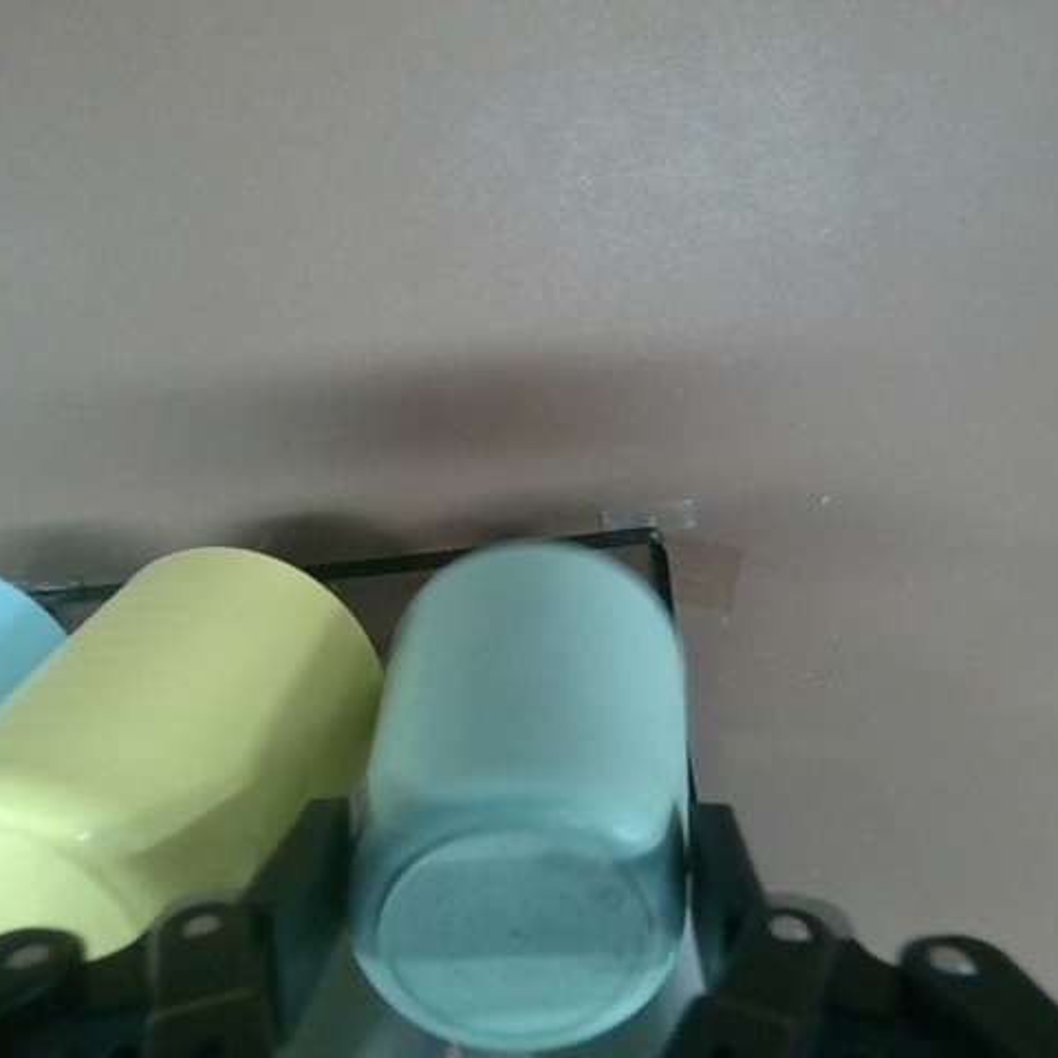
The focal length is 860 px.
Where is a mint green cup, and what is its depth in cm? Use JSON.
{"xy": [523, 794], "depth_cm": 12.9}
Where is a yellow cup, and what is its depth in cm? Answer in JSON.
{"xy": [135, 750], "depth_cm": 14.4}
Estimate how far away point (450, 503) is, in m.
0.28
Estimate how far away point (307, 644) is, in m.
0.18
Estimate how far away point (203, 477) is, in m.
0.28
